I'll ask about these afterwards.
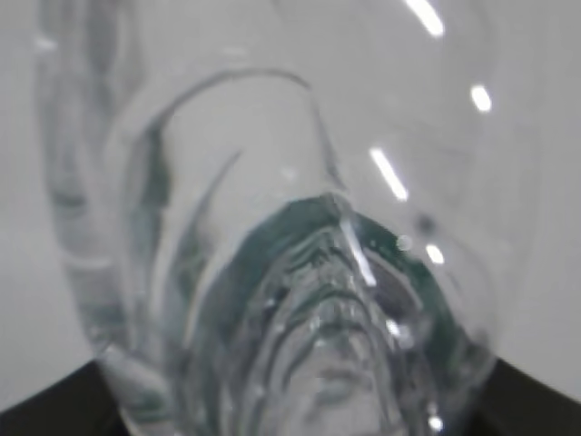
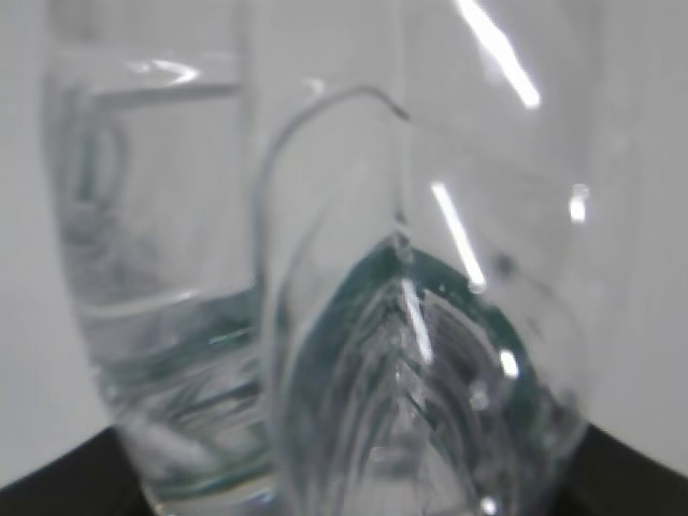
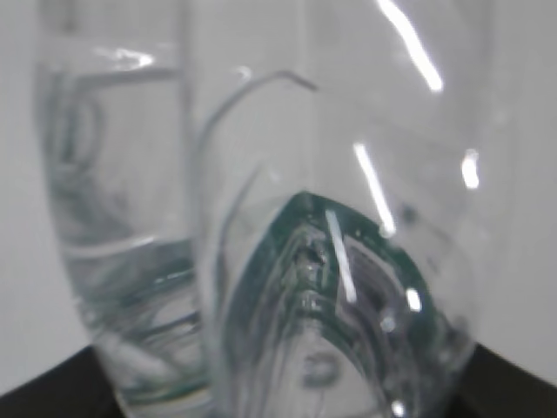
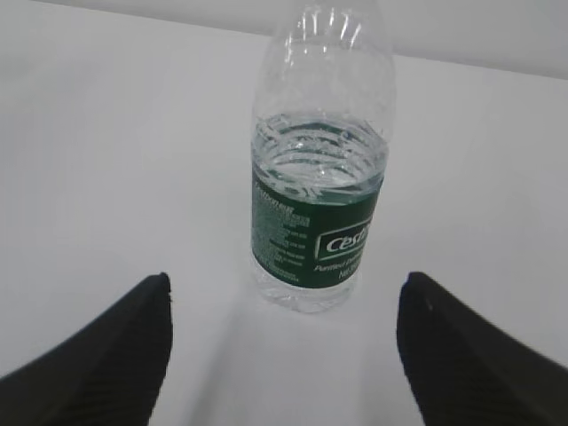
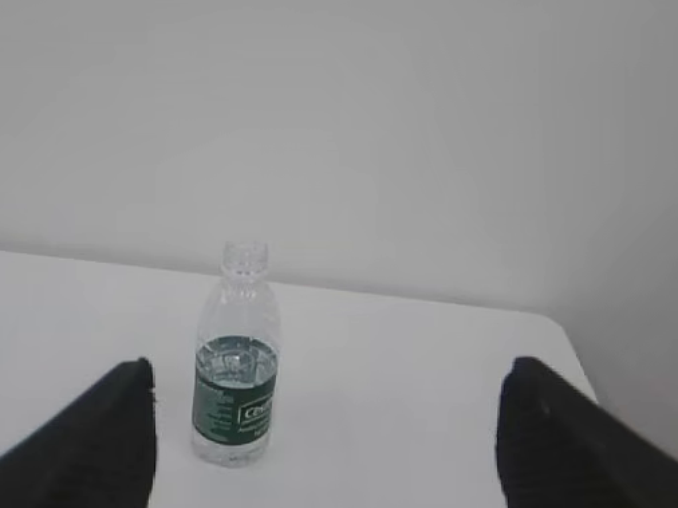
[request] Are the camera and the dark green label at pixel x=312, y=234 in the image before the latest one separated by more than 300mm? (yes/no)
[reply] No.
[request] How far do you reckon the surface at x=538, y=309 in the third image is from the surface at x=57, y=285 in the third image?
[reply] Roughly 381mm.
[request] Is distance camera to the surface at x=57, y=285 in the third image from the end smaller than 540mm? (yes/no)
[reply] Yes.
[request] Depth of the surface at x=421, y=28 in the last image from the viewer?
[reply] Estimated at 584mm.
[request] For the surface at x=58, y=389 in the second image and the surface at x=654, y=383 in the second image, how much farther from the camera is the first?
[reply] 52mm.
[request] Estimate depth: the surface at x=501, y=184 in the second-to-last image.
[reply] About 323mm.
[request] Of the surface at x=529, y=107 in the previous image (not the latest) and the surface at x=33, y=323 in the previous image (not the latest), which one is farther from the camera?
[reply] The surface at x=529, y=107 in the previous image (not the latest), it's more distant.
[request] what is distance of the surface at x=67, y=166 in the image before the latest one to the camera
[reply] 312mm or so.
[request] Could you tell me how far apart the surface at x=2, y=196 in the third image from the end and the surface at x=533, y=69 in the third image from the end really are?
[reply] About 396mm.
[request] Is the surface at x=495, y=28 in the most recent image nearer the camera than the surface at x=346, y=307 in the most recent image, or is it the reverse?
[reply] The surface at x=495, y=28 in the most recent image is nearer the lens.
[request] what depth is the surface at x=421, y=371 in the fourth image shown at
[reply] 100mm, roughly.
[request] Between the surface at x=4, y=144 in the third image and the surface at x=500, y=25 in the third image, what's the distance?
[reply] That's roughly 374mm.
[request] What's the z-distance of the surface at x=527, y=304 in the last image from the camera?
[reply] Maybe 750mm.
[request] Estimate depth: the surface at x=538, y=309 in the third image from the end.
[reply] Maybe 310mm.
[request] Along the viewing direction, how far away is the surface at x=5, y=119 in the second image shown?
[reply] It's roughly 280mm from the lens.
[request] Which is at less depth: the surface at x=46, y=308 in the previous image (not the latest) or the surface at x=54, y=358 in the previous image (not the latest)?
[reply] The nearer one is the surface at x=54, y=358 in the previous image (not the latest).
